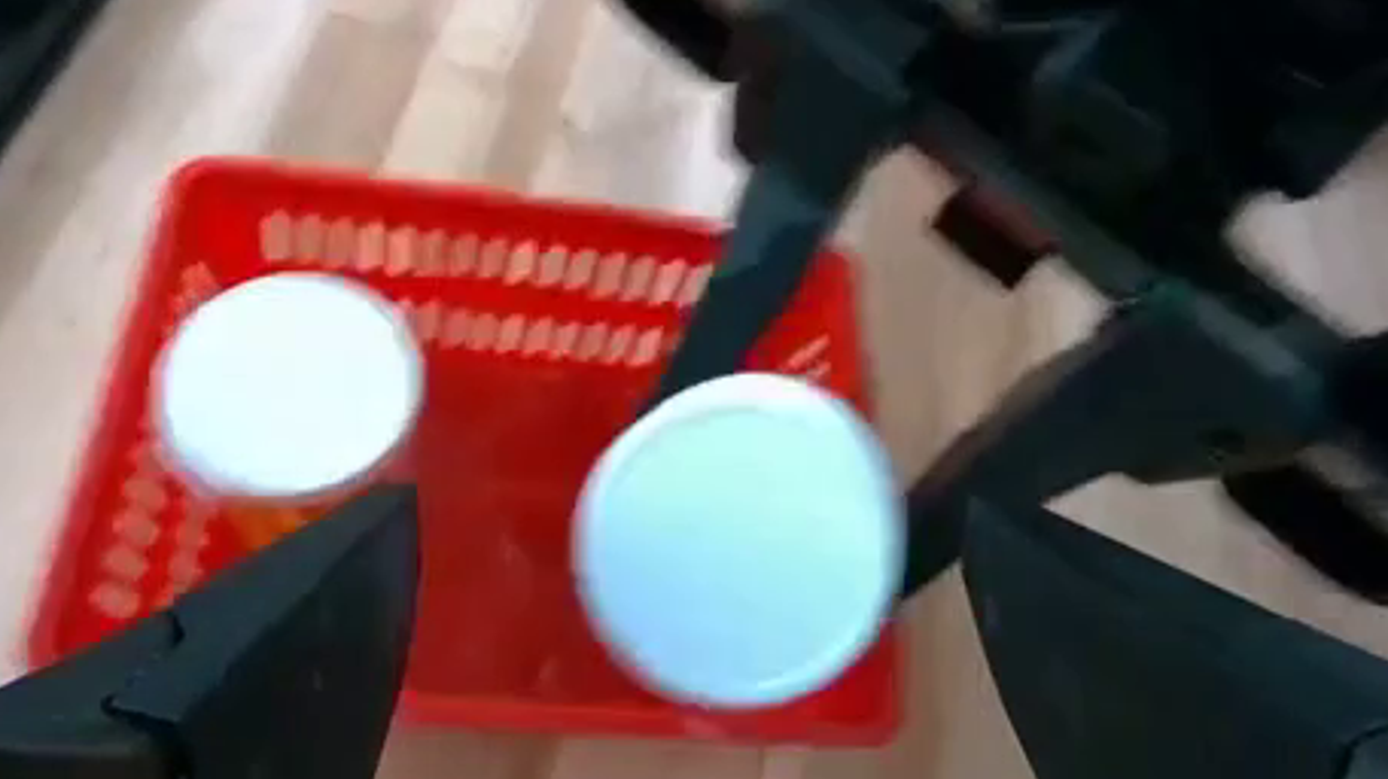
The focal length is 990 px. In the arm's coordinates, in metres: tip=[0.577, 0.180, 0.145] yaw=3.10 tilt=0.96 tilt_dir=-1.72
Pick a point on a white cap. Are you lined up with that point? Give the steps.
White cap: pixel (738, 534)
Spot straight below the gripper: (705, 549)
Offset right in the image ~ 0.004 m
Offset up in the image ~ 0.001 m
Image right, in the arm's axes = (cos(yaw), sin(yaw)) = (cos(3.10), sin(3.10)) = (-0.999, 0.042)
Image up, in the arm's axes = (-sin(yaw), cos(yaw)) = (-0.042, -0.999)
Move = offset right * image right + offset up * image up = 0.004 * (-0.999, 0.042) + 0.001 * (-0.042, -0.999) = (-0.004, -0.001) m
Target = tip + move = (0.577, 0.180) + (-0.004, -0.001) = (0.573, 0.179) m
Length of the move = sqrt((-0.004)**2 + (-0.001)**2) = 0.004 m
Lined up (within 0.02 m)? 0.004 < 0.02, so yes
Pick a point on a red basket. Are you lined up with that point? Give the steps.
Red basket: pixel (540, 287)
Spot straight below the gripper: (705, 549)
Offset right in the image ~ -0.016 m
Offset up in the image ~ 0.103 m
Image right, in the arm's axes = (cos(yaw), sin(yaw)) = (cos(3.10), sin(3.10)) = (-0.999, 0.042)
Image up, in the arm's axes = (-sin(yaw), cos(yaw)) = (-0.042, -0.999)
Move = offset right * image right + offset up * image up = -0.016 * (-0.999, 0.042) + 0.103 * (-0.042, -0.999) = (0.012, -0.104) m
Target = tip + move = (0.577, 0.180) + (0.012, -0.104) = (0.589, 0.076) m
Length of the move = sqrt(0.012**2 + (-0.104)**2) = 0.105 m
Lined up (within 0.02 m)? 0.105 >= 0.02, so no
